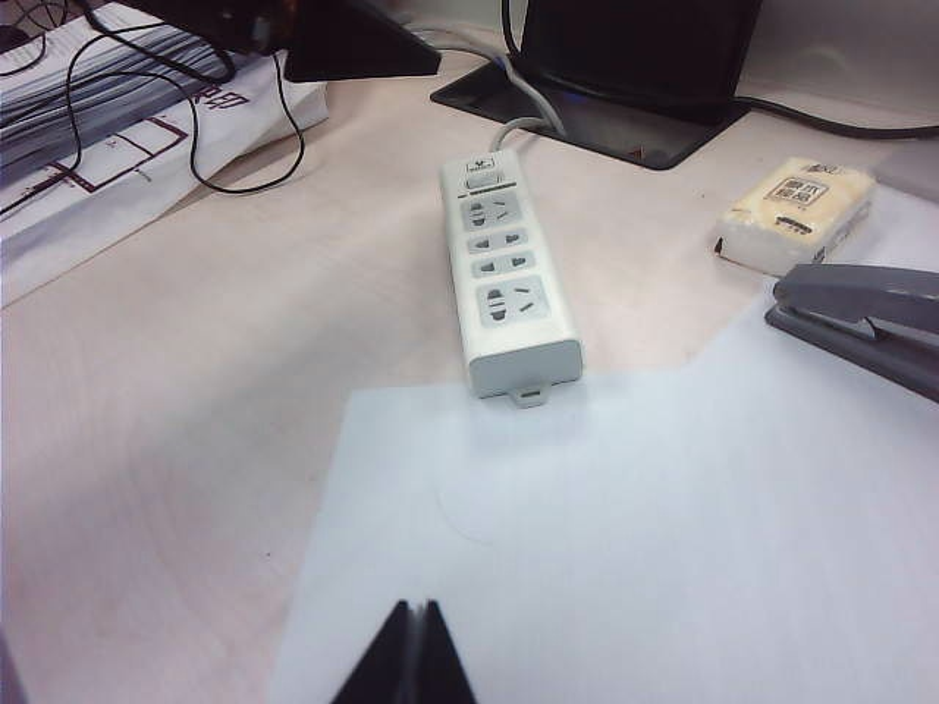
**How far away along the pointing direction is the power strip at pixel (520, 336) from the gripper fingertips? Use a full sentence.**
Projected onto the approach axis, the distance from the fingertips to the power strip at pixel (520, 336) comes to 0.211 m.

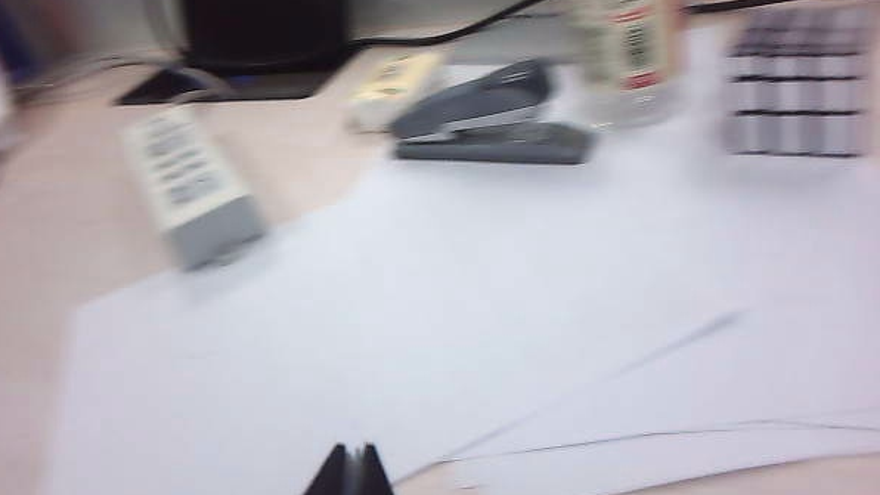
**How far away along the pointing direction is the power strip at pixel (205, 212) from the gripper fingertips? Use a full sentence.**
Projected onto the approach axis, the distance from the fingertips to the power strip at pixel (205, 212) comes to 0.263 m.

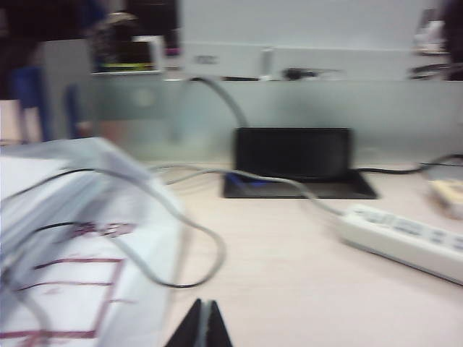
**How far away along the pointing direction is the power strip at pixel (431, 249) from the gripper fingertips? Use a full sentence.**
Projected onto the approach axis, the distance from the fingertips to the power strip at pixel (431, 249) comes to 0.215 m.

